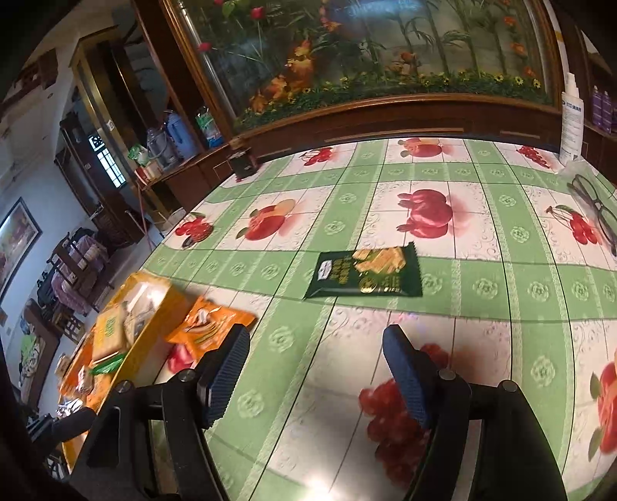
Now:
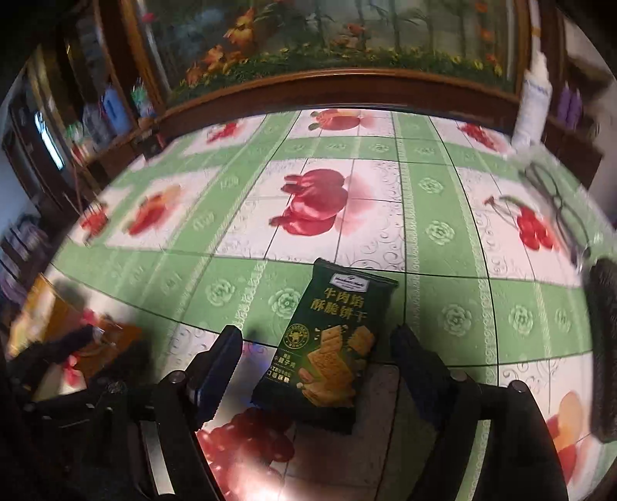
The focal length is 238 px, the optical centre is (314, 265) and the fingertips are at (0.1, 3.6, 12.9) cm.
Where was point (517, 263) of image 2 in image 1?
[573, 253]
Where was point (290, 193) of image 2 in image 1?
[407, 207]
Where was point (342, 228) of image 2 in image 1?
[454, 233]
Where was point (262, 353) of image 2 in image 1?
[417, 319]
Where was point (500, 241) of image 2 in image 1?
[560, 238]
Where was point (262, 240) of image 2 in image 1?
[395, 242]
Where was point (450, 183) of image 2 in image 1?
[520, 198]
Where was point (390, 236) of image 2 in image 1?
[488, 237]
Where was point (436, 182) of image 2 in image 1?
[510, 198]
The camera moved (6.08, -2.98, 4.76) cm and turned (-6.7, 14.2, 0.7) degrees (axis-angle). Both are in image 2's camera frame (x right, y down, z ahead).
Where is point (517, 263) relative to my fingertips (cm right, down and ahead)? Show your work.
In image 1: (573, 253)
Lens distortion: too large to triangulate
Depth by eye ≈ 12.9 cm
Right of the camera ≈ 15.0 cm
Down from the camera ≈ -0.2 cm
From the fingertips = (right, down, depth) − fingertips = (15.0, -0.2, 12.9) − (0.1, 3.6, 12.9) = (14.9, -3.8, 0.0) cm
Would the fingertips close on that exact spot? no
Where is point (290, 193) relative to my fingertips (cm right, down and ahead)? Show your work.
In image 1: (407, 207)
Lens distortion: too large to triangulate
Depth by eye ≈ 20.3 cm
Right of the camera ≈ -2.2 cm
Down from the camera ≈ -6.4 cm
From the fingertips = (right, down, depth) − fingertips = (-2.2, -6.4, 20.3) − (0.1, 3.6, 12.9) = (-2.3, -10.0, 7.4) cm
Would the fingertips close on that exact spot? no
